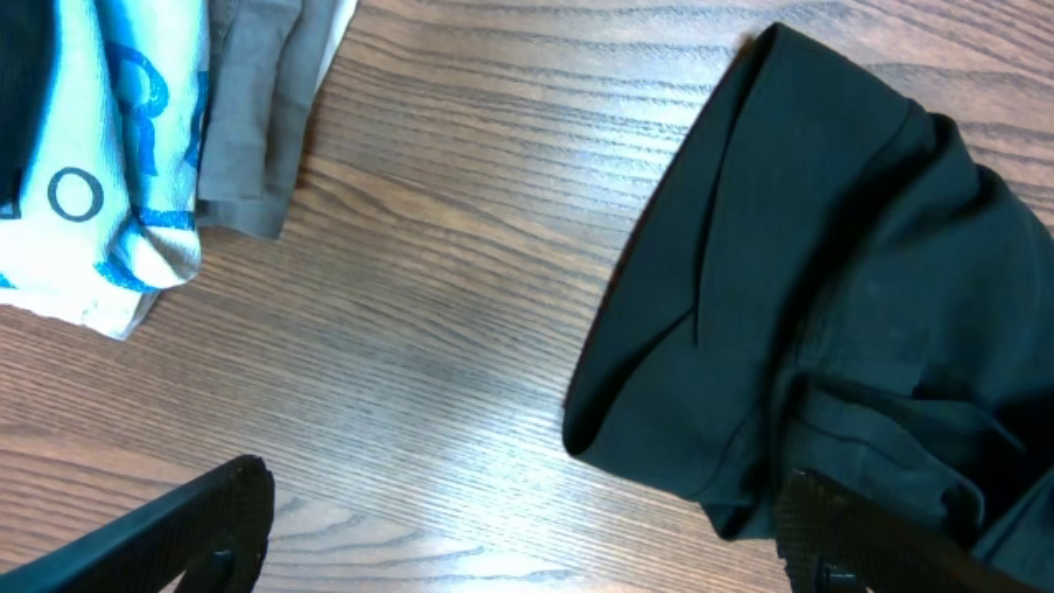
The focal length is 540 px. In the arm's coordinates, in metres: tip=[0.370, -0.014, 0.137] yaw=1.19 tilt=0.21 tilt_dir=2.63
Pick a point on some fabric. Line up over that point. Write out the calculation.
Fabric: pixel (820, 338)
Where the gripper would land: (518, 293)
Offset right in the picture ≈ 0.130 m
Offset up in the picture ≈ -0.016 m
Picture right, in the arm's axes = (cos(yaw), sin(yaw)) = (cos(1.19), sin(1.19)) = (0.372, 0.928)
Picture up, in the arm's axes = (-sin(yaw), cos(yaw)) = (-0.928, 0.372)
Move = offset right * picture right + offset up * picture up = 0.130 * (0.372, 0.928) + (-0.016) * (-0.928, 0.372) = (0.063, 0.115) m
New position = tip + move = (0.370, -0.014) + (0.063, 0.115) = (0.433, 0.101) m
Length of the move = sqrt(0.063^2 + 0.115^2) = 0.131 m
Lined up before moving (within 0.02 m)? 0.131 >= 0.02, so no
